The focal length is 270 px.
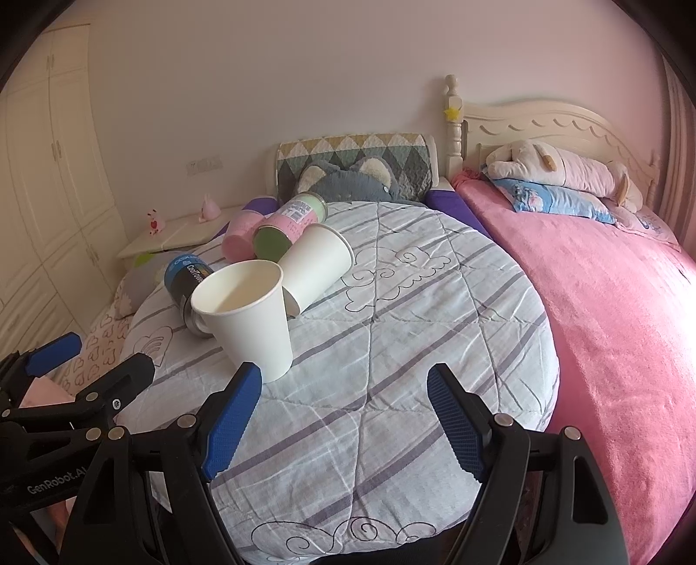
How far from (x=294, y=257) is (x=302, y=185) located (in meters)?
0.831

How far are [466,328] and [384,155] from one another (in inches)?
37.94

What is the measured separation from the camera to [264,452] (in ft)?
0.543

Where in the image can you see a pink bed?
(609, 283)

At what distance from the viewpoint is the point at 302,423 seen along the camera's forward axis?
184 millimetres

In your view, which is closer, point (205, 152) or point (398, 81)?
point (398, 81)

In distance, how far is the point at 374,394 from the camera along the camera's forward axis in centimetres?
19.8

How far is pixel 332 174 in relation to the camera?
941mm

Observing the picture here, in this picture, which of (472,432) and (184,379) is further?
(184,379)

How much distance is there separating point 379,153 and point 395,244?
0.801 meters

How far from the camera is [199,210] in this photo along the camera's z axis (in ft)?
4.598

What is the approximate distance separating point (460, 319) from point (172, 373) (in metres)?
0.296

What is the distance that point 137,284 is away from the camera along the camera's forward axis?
0.995 m

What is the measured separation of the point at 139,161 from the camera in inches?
46.89

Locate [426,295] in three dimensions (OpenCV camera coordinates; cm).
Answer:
(9.1, -0.3, 28.2)

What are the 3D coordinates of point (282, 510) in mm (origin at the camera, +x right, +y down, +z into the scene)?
(-40, 139, 132)

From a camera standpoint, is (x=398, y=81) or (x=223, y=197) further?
(x=223, y=197)

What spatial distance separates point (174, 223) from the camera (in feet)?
4.558
